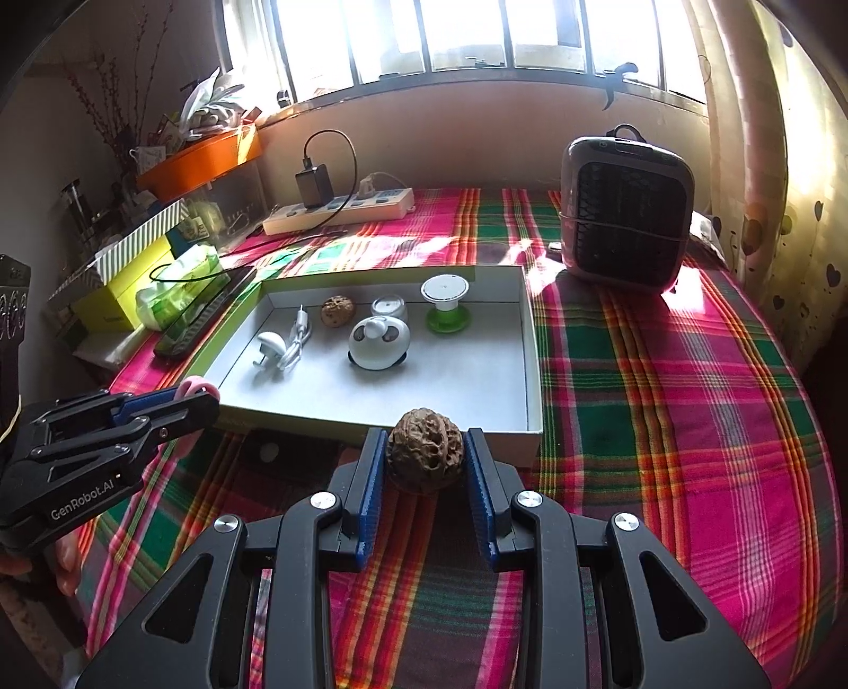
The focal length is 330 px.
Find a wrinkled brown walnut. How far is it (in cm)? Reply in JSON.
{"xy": [426, 451], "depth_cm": 10.3}
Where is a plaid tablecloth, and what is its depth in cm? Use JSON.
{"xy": [662, 397], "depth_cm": 17.1}
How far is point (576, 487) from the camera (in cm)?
14.6
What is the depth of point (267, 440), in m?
0.17
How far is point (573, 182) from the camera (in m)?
0.21
